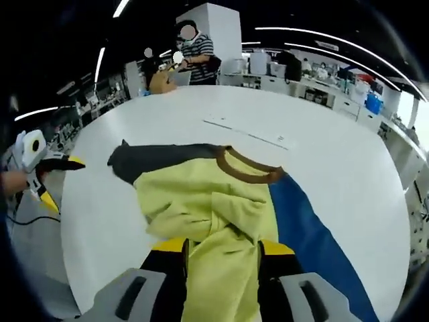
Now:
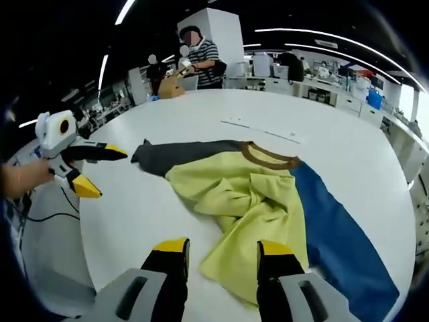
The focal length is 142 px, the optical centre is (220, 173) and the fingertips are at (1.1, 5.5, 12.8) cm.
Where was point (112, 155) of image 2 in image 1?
[75, 166]
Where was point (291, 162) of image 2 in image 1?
[272, 174]
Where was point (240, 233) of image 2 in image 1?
[196, 264]
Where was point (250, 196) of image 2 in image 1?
[211, 220]
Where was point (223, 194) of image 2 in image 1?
[177, 218]
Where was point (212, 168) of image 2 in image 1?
[178, 179]
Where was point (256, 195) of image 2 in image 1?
[218, 219]
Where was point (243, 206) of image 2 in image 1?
[202, 231]
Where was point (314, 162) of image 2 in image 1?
[301, 172]
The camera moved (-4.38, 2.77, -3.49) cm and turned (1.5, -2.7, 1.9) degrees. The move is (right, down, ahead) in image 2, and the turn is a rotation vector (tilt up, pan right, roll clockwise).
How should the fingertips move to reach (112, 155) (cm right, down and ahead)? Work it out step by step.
Same point in image 1: (75, 166)
Lens distortion: too large to triangulate
Depth by eye ≈ 20.0 cm
Right of the camera ≈ -19.3 cm
Down from the camera ≈ -3.2 cm
Offset = (right, down, depth) - fingertips = (-19.3, -3.2, 20.0) - (1.1, 5.5, 12.8) = (-20.4, -8.7, 7.2) cm
Between the fingers? no
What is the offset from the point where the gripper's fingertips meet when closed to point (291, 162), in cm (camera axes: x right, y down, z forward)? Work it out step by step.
Same point in image 1: (272, 174)
Lens distortion: too large to triangulate
Depth by eye ≈ 27.0 cm
Right of the camera ≈ 14.8 cm
Down from the camera ≈ -2.4 cm
Offset = (right, down, depth) - fingertips = (14.8, -2.4, 27.0) - (1.1, 5.5, 12.8) = (13.7, -7.9, 14.2) cm
Between the fingers? no
